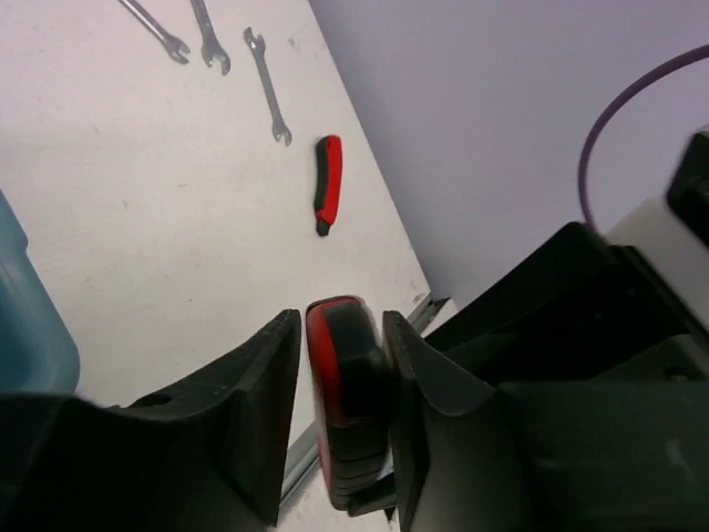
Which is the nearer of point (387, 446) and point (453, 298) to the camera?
point (387, 446)

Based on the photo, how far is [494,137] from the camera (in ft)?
2.21

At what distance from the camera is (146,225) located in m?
0.36

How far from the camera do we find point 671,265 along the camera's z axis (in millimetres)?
156

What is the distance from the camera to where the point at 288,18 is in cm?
63.9

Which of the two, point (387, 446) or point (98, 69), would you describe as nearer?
point (387, 446)

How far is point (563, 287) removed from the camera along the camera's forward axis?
15.5cm

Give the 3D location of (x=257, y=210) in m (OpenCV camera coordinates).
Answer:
(-0.110, -0.068, 0.476)

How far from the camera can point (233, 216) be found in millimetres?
445

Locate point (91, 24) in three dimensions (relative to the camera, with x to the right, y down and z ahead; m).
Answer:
(-0.232, -0.215, 0.373)

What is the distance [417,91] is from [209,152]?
0.40 m

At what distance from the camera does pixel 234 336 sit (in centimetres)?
40.6

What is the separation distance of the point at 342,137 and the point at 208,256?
1.129 feet

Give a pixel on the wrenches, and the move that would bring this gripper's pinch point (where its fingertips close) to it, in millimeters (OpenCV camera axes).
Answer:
(268, 89), offset (-108, -250, 401)

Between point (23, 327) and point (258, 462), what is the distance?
0.578ft

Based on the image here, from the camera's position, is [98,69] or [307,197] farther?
[307,197]

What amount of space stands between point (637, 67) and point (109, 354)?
0.69 metres

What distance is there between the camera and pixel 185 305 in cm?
37.4
